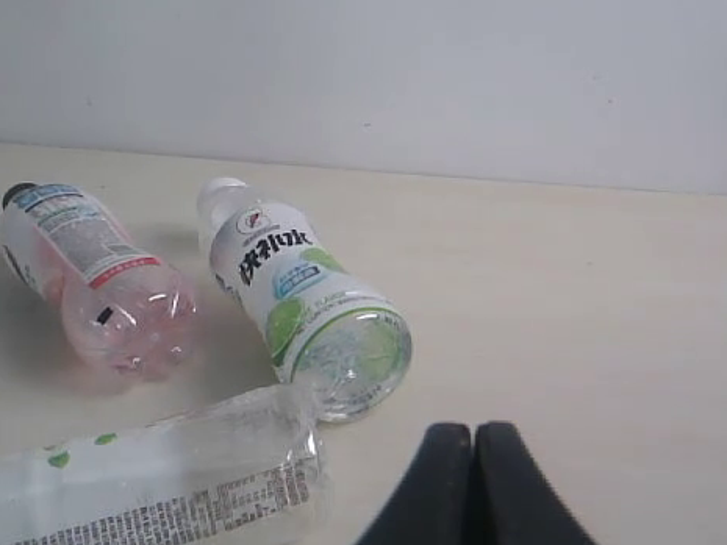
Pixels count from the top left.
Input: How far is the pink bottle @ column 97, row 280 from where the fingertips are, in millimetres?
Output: 325 millimetres
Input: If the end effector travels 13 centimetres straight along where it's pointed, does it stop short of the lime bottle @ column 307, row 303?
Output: Yes
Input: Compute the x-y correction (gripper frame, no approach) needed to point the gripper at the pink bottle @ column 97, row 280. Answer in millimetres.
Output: 181 millimetres to the left and 71 millimetres down
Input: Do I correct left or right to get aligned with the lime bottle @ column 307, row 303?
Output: Left
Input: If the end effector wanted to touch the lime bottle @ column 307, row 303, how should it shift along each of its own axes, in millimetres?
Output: 78 millimetres to the left, 82 millimetres down and 255 millimetres forward
